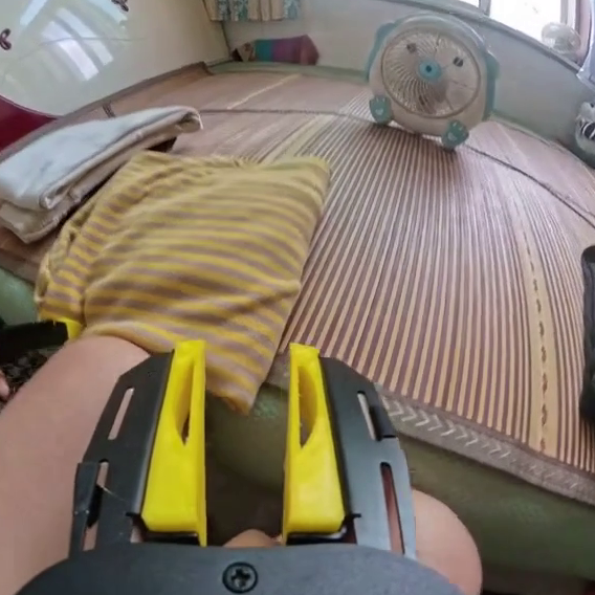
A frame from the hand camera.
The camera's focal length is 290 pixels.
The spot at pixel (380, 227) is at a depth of 40 cm.
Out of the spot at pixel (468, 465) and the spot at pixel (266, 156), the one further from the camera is the spot at pixel (266, 156).
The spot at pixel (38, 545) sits 9 cm from the camera.
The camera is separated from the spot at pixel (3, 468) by 12 cm.
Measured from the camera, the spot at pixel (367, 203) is 44 cm away.
